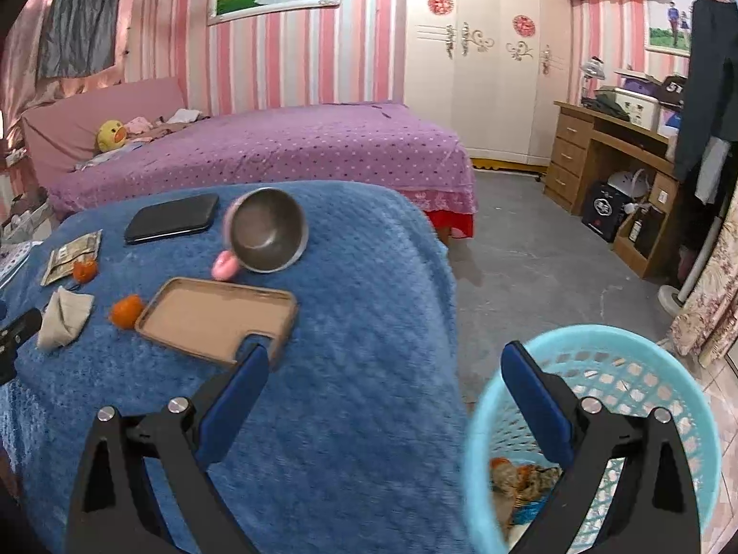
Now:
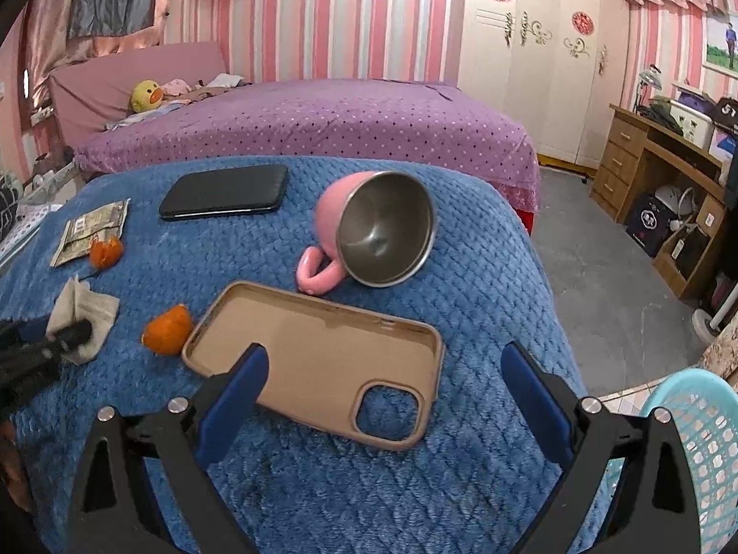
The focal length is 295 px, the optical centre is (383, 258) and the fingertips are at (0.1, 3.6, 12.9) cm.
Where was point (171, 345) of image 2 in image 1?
[127, 318]
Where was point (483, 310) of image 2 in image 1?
[336, 281]
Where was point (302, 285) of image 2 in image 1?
[214, 275]
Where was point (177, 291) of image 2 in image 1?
[135, 290]
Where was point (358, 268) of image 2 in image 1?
[251, 260]
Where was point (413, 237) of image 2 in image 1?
[290, 235]
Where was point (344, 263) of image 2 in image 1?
[234, 256]
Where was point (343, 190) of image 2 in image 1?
[234, 205]
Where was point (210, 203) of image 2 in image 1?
[160, 227]
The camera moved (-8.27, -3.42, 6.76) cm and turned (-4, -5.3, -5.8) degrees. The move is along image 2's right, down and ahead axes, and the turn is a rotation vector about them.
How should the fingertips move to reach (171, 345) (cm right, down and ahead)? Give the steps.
Same point in image 1: (127, 318)
Lens distortion: too large to triangulate
Estimated depth ≈ 13.9 cm
Right of the camera ≈ -12.9 cm
Down from the camera ≈ 5.3 cm
From the fingertips = (right, down, depth) − fingertips = (-12.9, 5.3, 13.9) − (0.1, 3.6, 12.9) = (-13.0, 1.7, 1.0) cm
Between the fingers? no
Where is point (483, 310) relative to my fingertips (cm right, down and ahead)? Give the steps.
Same point in image 1: (336, 281)
Lens distortion: small
Corrected for the turn = (336, 281) rotated by (4, 5.3, 5.8) degrees = (363, 257)
Disparity in x = 363 − 483 = -120 px
Pixels from centre = 363 − 383 = -20 px
Depth = (focal length × move right − pixels from centre × move ahead) / disparity = (295 × (-8.27) − (-20) × 6.76) / (-120) = (-2439.65 − (-135.2)) / (-120) = -2304.45 / (-120) = 19.2 cm
Right of the camera ≈ 6.9 cm
Down from the camera ≈ 3.6 cm
From the fingertips = (right, down, depth) − fingertips = (6.9, 3.6, 19.2) − (0.1, 3.6, 12.9) = (6.8, 0.0, 6.3) cm
Between the fingers? no
